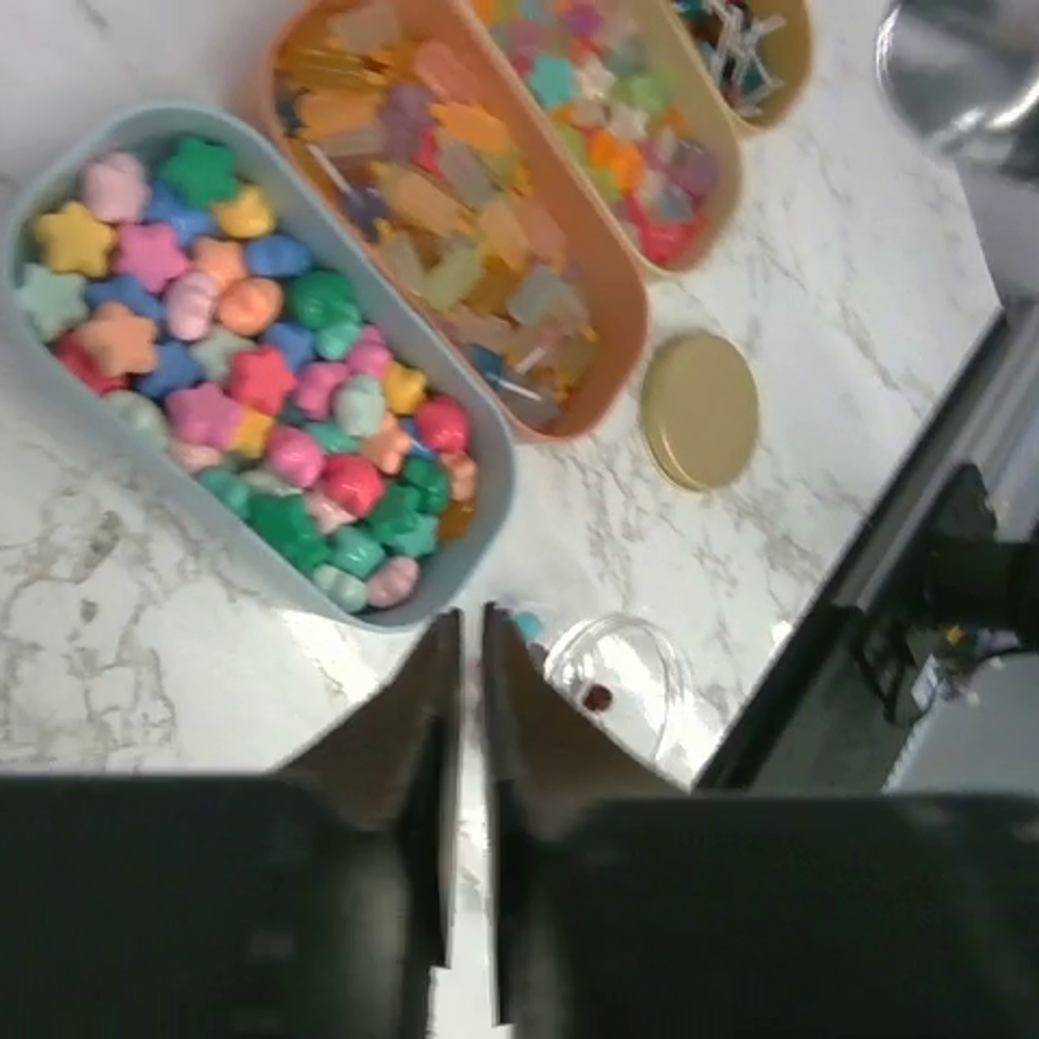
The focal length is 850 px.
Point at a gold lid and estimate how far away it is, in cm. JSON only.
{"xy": [698, 412], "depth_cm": 44.3}
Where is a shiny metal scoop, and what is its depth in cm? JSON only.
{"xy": [1035, 91], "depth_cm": 19.4}
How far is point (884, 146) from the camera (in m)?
0.569
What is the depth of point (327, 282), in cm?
30.0
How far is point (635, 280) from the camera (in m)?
0.376
